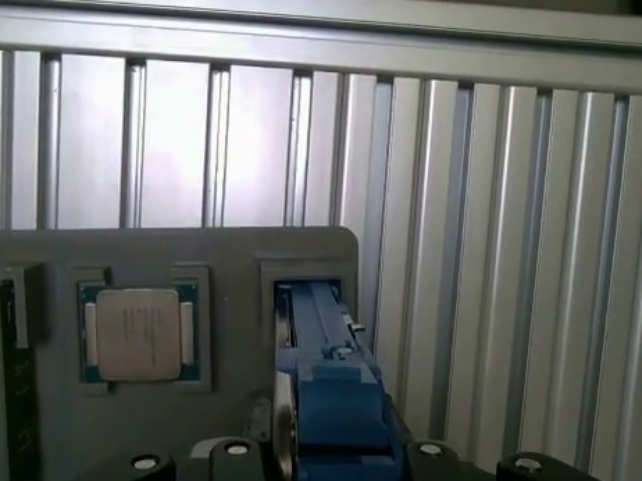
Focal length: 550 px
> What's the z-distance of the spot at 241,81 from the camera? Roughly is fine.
26 cm
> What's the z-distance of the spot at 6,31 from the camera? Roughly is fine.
24 cm
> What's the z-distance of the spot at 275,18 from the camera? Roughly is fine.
26 cm
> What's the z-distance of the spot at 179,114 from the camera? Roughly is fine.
26 cm
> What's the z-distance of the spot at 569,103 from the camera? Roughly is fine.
28 cm
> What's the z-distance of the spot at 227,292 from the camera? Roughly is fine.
25 cm
